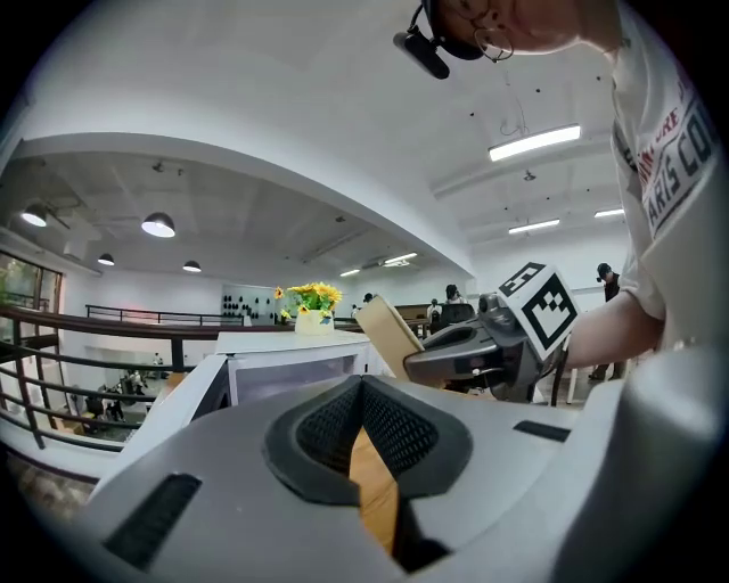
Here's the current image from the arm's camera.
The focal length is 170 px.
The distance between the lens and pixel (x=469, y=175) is 2.46 m.
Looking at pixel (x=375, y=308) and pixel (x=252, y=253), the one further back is pixel (x=252, y=253).
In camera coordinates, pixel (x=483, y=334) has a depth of 0.16 m.
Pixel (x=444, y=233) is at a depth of 3.13 m.
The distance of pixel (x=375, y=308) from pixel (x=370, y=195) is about 1.81 m.
